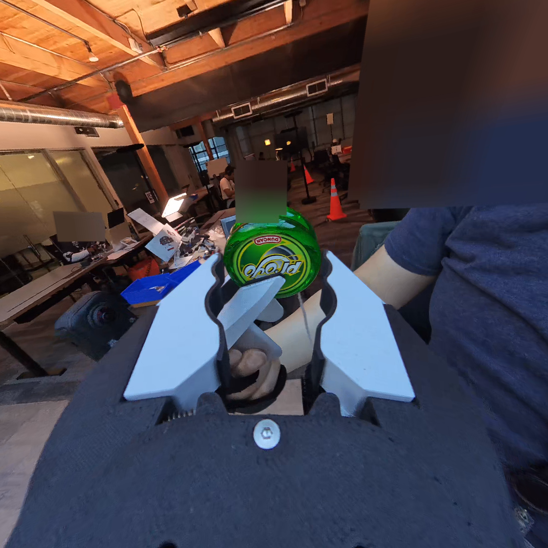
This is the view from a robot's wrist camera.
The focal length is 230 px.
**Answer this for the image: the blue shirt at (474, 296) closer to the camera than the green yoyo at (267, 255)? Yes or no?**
No.

